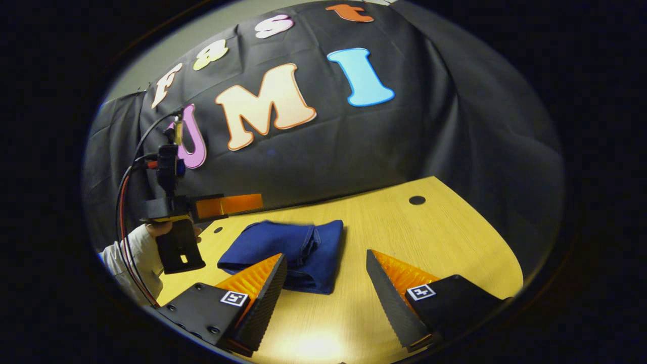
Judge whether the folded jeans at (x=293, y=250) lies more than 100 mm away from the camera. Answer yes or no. yes
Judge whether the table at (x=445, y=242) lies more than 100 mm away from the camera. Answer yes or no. yes
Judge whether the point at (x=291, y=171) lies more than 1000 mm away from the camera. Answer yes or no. no
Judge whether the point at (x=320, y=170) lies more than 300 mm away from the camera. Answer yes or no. yes
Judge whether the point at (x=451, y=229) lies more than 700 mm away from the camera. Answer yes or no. no
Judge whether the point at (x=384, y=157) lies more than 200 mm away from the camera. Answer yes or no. yes
